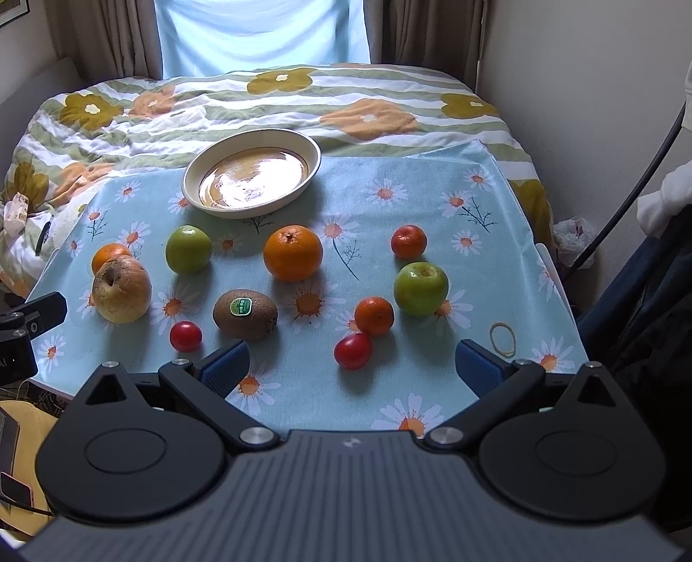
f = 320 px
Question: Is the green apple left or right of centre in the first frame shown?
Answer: left

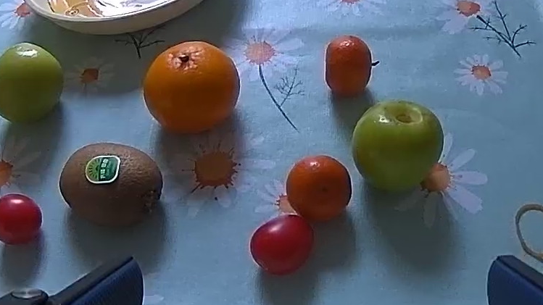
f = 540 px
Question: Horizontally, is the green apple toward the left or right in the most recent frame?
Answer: right

